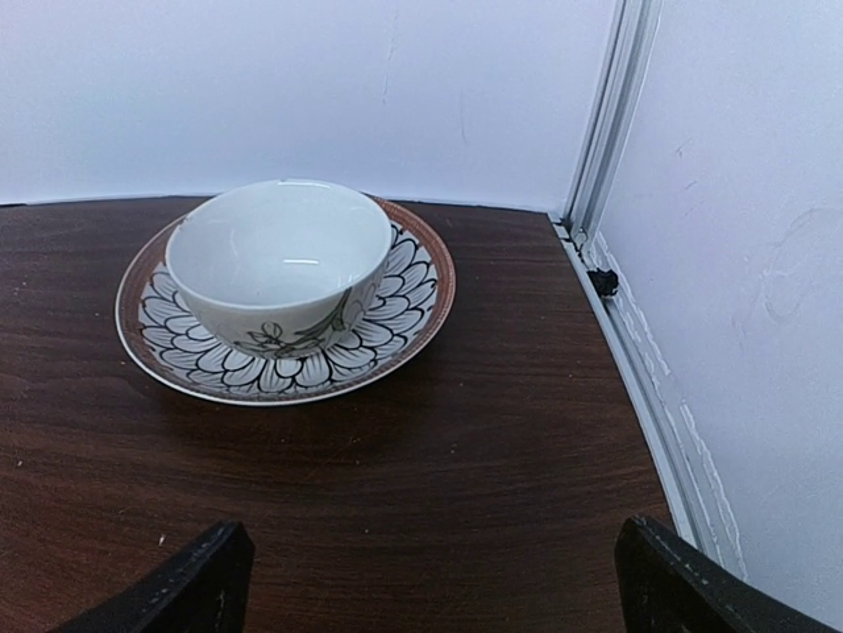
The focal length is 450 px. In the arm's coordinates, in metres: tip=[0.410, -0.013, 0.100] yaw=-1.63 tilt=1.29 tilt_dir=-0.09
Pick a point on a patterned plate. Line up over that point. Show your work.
Patterned plate: pixel (162, 336)
Where the gripper would land: (414, 624)
Offset right in the image ≈ -0.147 m
Offset up in the image ≈ 0.129 m
Image right, in the arm's axes = (cos(yaw), sin(yaw)) = (cos(-1.63), sin(-1.63)) = (-0.059, -0.998)
Image up, in the arm's axes = (-sin(yaw), cos(yaw)) = (0.998, -0.059)
Move = offset right × image right + offset up × image up = -0.147 × (-0.059, -0.998) + 0.129 × (0.998, -0.059) = (0.137, 0.139) m
Goal = tip + move = (0.410, -0.013) + (0.137, 0.139) = (0.547, 0.126) m
Length of the move = √(0.137² + 0.139²) = 0.195 m
Lined up already (within 0.02 m)? 0.195 ≥ 0.02, so no
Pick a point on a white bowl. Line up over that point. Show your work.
White bowl: pixel (277, 263)
Where the gripper would land: (414, 624)
Offset right in the image ≈ -0.087 m
Offset up in the image ≈ 0.179 m
Image right, in the arm's axes = (cos(yaw), sin(yaw)) = (cos(-1.63), sin(-1.63)) = (-0.059, -0.998)
Image up, in the arm's axes = (-sin(yaw), cos(yaw)) = (0.998, -0.059)
Move = offset right × image right + offset up × image up = -0.087 × (-0.059, -0.998) + 0.179 × (0.998, -0.059) = (0.184, 0.076) m
Goal = tip + move = (0.410, -0.013) + (0.184, 0.076) = (0.594, 0.063) m
Length of the move = √(0.184² + 0.076²) = 0.199 m
Lined up already (within 0.02 m)? 0.199 ≥ 0.02, so no
